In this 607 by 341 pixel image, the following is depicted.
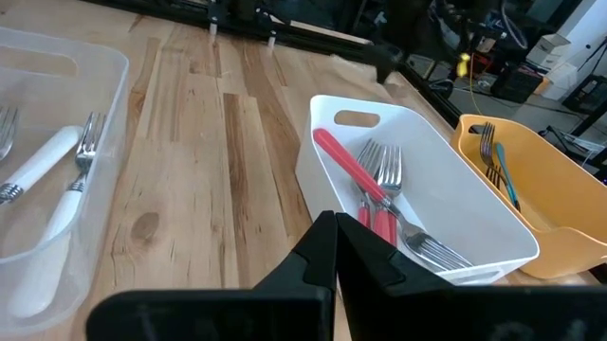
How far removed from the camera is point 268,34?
1.889 feet

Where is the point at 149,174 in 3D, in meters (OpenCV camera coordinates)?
(-0.140, 0.003, 0.268)

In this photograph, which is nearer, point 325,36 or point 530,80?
point 325,36

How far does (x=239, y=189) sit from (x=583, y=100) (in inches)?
238.07

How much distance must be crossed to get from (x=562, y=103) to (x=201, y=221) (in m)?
6.07

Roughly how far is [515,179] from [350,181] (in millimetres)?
272

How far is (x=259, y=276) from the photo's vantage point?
0.754 ft

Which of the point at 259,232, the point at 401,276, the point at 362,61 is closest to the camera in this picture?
the point at 401,276

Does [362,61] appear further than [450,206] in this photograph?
Yes

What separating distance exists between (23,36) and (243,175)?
19.4cm

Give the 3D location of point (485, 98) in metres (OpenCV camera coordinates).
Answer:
(2.167, -0.907, 3.764)

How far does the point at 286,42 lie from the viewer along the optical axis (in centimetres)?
61.0

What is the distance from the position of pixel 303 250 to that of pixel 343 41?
0.69 meters

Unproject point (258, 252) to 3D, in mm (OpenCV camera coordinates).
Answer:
(-40, 64, 245)

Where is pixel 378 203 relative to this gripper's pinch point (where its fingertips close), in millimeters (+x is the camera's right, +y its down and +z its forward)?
(57, 12, 190)

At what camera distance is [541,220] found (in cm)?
40.2

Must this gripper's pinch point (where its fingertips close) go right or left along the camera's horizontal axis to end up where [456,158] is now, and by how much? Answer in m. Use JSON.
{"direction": "right", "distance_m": 0.131}

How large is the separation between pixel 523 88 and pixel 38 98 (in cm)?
488.1

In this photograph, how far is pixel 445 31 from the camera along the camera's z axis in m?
0.45

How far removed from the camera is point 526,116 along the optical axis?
369.7cm

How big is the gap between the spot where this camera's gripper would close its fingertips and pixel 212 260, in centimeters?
15.1

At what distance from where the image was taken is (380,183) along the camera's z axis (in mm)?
332

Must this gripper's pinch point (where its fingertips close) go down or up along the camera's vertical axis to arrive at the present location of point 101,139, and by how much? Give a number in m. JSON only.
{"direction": "up", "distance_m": 0.036}

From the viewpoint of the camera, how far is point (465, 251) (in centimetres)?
28.1

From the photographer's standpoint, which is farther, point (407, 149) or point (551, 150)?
point (551, 150)

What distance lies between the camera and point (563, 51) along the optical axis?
4456 millimetres

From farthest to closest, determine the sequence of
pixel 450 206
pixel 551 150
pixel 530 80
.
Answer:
pixel 530 80 → pixel 551 150 → pixel 450 206
